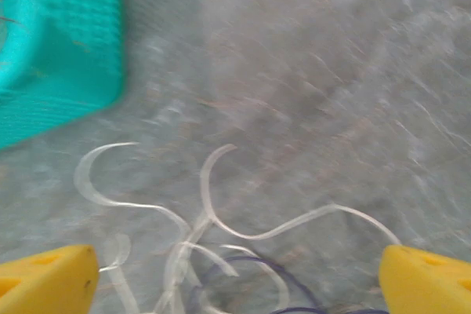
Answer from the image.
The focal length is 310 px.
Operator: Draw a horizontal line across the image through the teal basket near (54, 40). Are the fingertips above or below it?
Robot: Below.
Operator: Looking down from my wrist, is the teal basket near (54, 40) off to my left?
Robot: Yes.
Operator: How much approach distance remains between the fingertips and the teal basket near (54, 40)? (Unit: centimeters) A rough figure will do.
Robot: ~12 centimeters.
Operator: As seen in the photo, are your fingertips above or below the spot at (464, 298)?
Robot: Above.
